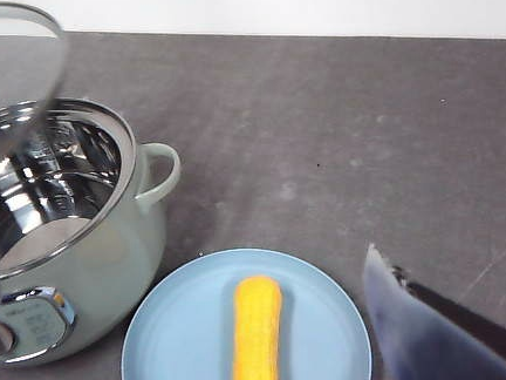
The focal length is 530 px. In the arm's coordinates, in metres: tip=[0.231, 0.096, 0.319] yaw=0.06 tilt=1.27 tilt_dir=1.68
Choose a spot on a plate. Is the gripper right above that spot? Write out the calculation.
Plate: pixel (178, 350)
Spot straight below the gripper: below the image
Error right in the image: about -0.047 m
Error up in the image: about 0.170 m
Image right, in the arm's axes = (cos(yaw), sin(yaw)) = (cos(0.06), sin(0.06)) = (0.998, 0.060)
Image up, in the arm's axes = (-sin(yaw), cos(yaw)) = (-0.060, 0.998)
Move = error right * image right + error up * image up = -0.047 * (0.998, 0.060) + 0.170 * (-0.060, 0.998) = (-0.057, 0.167) m
New position = tip + move = (0.231, 0.096) + (-0.057, 0.167) = (0.174, 0.263) m
Length of the move = sqrt((-0.057)^2 + 0.167^2) = 0.176 m
Lined up (within 0.02 m)? 0.176 >= 0.02, so no
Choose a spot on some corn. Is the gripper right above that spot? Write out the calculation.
Corn: pixel (259, 299)
Spot straight below the gripper: below the image
Error right in the image: about 0.026 m
Error up in the image: about 0.189 m
Image right, in the arm's axes = (cos(yaw), sin(yaw)) = (cos(0.06), sin(0.06)) = (0.998, 0.060)
Image up, in the arm's axes = (-sin(yaw), cos(yaw)) = (-0.060, 0.998)
Move = error right * image right + error up * image up = 0.026 * (0.998, 0.060) + 0.189 * (-0.060, 0.998) = (0.015, 0.190) m
New position = tip + move = (0.231, 0.096) + (0.015, 0.190) = (0.246, 0.286) m
Length of the move = sqrt(0.015^2 + 0.190^2) = 0.191 m
Lined up (within 0.02 m)? 0.191 >= 0.02, so no
